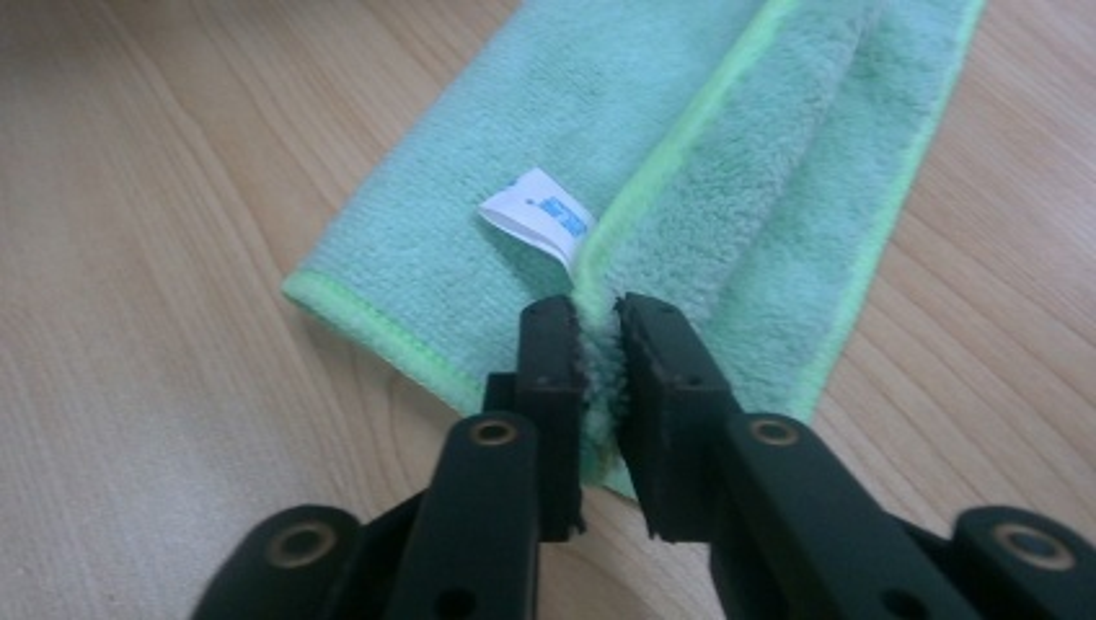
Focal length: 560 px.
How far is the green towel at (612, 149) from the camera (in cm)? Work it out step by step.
True span ≈ 12.3 cm
Opposite edges: (467, 72), (867, 284)
Span in the image = sqrt((867 - 467)^2 + (284 - 72)^2) = 453 px
Distance = focal length * true span / span in the image = 560 * 12.3 / 453 = 15.2 cm
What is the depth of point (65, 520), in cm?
12.2
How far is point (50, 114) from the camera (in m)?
0.170
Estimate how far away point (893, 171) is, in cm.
15.1
